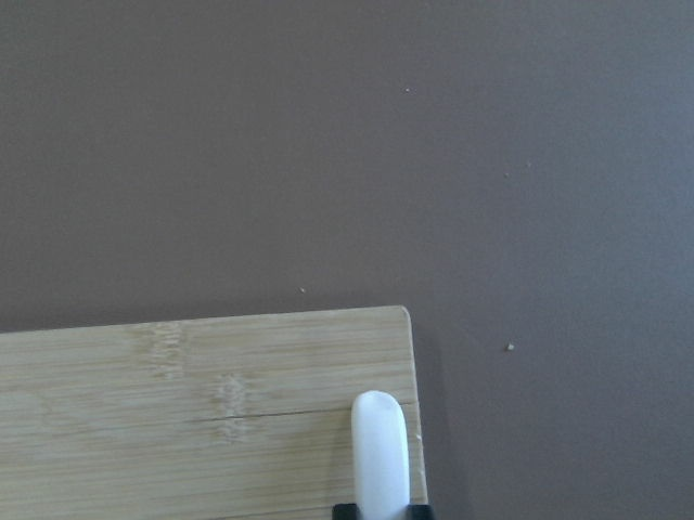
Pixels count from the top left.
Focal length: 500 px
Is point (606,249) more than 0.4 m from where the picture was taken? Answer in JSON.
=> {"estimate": false}
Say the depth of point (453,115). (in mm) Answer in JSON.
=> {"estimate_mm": 212}
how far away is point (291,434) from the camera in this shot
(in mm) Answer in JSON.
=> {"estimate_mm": 168}
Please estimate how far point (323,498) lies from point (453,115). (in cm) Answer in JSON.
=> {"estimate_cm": 15.6}
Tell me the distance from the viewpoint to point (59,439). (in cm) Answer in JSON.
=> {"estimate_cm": 16.3}
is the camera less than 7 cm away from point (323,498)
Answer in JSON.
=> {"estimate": false}
